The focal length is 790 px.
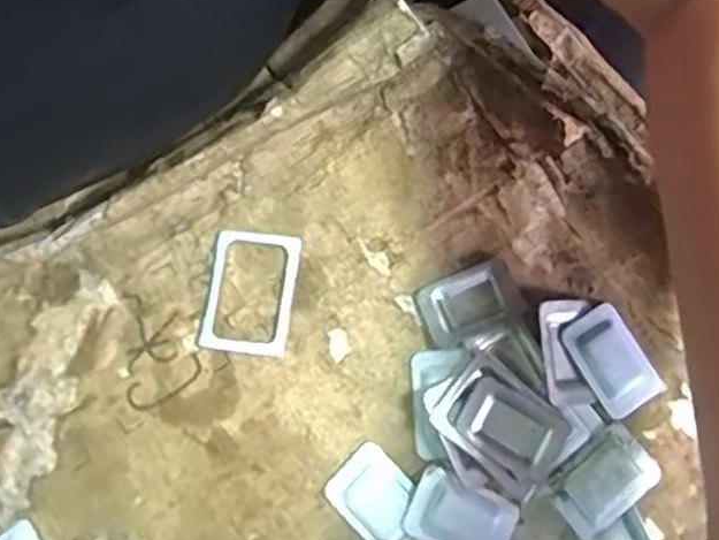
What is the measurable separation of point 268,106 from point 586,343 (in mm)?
156

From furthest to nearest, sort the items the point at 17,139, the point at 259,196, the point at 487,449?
1. the point at 259,196
2. the point at 487,449
3. the point at 17,139

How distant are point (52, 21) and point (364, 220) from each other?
14.8 centimetres

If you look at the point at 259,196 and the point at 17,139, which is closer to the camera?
the point at 17,139

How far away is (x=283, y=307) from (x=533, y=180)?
11.7cm

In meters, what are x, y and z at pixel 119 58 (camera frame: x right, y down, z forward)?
(-0.076, -0.068, 0.250)

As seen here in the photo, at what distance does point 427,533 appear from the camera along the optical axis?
12.21 inches

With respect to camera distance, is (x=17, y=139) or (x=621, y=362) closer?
(x=17, y=139)

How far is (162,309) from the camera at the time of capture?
0.338 meters

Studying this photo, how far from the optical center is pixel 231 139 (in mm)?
303

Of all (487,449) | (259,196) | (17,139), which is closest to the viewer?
(17,139)

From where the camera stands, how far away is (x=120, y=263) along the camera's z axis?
0.343m

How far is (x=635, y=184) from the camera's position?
0.324 metres

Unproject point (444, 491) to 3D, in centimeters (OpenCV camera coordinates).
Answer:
(3.3, 8.1, 31.1)

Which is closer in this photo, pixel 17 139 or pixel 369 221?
pixel 17 139

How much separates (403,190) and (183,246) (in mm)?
95

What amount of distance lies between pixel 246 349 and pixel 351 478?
0.213ft

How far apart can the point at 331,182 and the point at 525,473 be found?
0.140m

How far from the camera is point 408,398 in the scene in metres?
0.324

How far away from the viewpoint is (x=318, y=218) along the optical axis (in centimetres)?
33.7

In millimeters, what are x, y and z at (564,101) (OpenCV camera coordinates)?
(87, -71, 321)

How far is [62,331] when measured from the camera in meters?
0.340

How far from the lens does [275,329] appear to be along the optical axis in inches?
13.01
